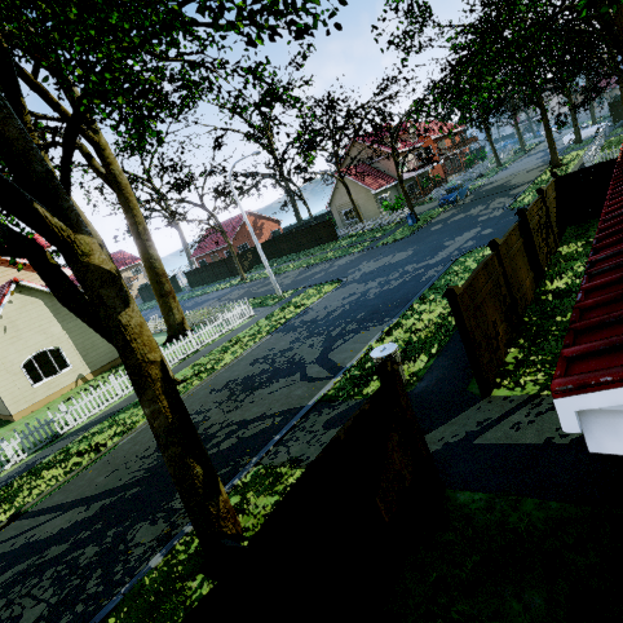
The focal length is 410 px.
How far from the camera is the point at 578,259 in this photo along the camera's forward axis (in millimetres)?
12024

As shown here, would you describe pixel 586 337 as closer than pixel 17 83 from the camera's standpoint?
Yes

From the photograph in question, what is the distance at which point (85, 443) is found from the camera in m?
15.4

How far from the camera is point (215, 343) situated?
71.0 ft

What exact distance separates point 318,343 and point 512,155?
57.9 metres

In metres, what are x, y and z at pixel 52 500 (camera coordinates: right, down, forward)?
(-6.92, 5.05, 12.31)

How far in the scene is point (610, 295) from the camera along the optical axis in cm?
191

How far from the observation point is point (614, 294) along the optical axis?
1895 millimetres

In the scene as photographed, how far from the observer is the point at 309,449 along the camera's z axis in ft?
29.3

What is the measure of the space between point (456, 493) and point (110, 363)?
80.1ft

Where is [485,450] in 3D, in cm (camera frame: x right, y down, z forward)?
(276, 218, 645)

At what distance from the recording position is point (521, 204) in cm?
2319

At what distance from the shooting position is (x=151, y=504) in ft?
32.1

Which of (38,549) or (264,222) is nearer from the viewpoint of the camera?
(38,549)

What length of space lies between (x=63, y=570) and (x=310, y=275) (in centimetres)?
2280

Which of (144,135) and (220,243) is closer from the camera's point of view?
(144,135)

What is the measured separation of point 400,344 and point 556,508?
6619mm

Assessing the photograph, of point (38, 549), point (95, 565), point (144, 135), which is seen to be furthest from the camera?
point (144, 135)

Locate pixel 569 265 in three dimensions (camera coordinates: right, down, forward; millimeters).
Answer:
(7534, -1349, 11326)

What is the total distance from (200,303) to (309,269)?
1293 cm

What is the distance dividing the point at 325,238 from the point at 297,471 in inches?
1458

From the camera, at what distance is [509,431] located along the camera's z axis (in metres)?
6.57

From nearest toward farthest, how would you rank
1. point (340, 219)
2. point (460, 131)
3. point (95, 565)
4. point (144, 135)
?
point (95, 565) < point (144, 135) < point (340, 219) < point (460, 131)
